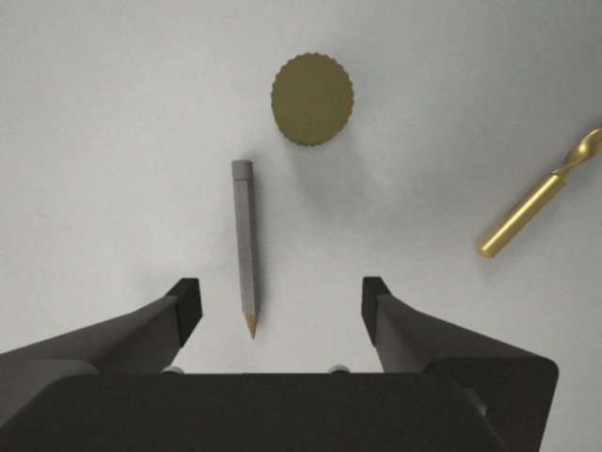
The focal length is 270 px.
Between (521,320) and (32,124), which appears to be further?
(521,320)

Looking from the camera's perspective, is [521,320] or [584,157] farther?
[521,320]

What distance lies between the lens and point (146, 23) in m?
0.117

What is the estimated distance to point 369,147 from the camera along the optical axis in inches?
5.23

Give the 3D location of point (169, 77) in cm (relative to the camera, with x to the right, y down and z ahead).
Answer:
(-5.9, -6.7, 12.2)

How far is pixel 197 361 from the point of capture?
15.3cm

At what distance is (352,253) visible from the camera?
0.144 metres

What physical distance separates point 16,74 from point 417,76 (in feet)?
0.589

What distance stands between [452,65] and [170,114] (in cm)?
13.3

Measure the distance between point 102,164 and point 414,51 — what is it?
0.508 feet

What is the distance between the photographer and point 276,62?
123 millimetres

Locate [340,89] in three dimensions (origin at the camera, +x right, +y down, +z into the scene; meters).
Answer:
(0.016, -0.053, 0.106)

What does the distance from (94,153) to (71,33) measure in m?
0.050

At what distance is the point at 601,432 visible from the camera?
0.586 feet

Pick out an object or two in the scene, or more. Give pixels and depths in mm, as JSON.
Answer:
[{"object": "pencil", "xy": [246, 241], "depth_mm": 130}, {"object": "cap", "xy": [311, 99], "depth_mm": 106}]

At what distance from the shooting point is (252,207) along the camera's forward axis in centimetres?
13.0

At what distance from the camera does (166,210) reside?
13.5 centimetres
